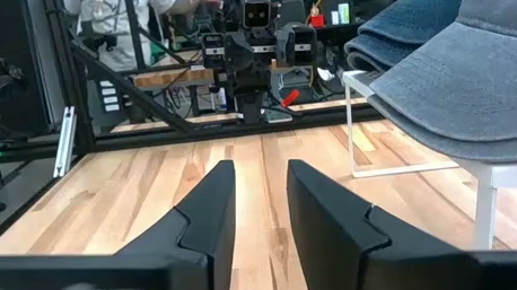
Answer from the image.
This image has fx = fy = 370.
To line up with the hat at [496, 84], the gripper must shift right.
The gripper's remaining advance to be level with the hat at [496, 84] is 10 cm.
